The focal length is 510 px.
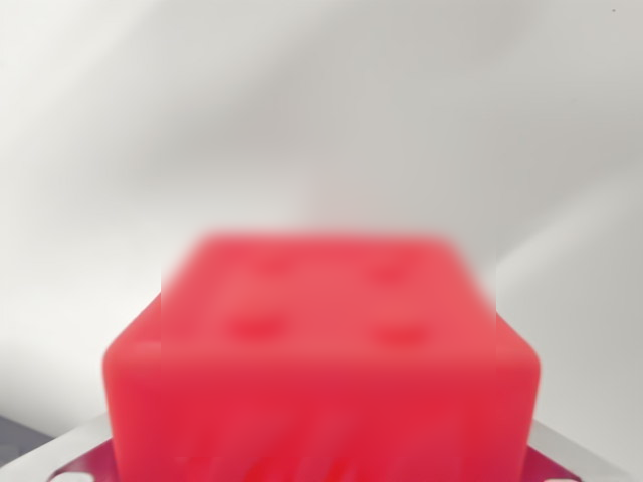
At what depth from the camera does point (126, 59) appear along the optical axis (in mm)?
143

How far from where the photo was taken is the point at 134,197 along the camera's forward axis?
0.154m

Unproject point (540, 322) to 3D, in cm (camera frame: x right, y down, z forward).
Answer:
(6.8, 2.6, 16.6)

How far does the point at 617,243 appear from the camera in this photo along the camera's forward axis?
0.158 m

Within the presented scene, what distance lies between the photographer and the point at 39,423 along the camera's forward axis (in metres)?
0.178

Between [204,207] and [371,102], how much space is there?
5.9cm

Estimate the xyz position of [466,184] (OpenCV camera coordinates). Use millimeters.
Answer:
(41, -17, 153)

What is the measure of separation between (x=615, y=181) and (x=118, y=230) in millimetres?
151

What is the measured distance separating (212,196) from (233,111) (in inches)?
1.02

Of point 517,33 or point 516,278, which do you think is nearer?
point 517,33

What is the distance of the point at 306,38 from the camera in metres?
0.141

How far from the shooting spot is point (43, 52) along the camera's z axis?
142 mm

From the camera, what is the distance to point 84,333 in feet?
0.550

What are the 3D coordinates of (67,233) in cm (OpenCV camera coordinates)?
(-8.0, -0.3, 15.8)

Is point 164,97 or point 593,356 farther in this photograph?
point 593,356

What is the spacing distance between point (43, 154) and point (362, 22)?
99mm

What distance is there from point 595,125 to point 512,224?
0.036 metres

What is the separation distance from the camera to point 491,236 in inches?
6.20

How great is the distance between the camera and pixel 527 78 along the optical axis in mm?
144

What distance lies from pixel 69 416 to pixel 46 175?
0.276ft
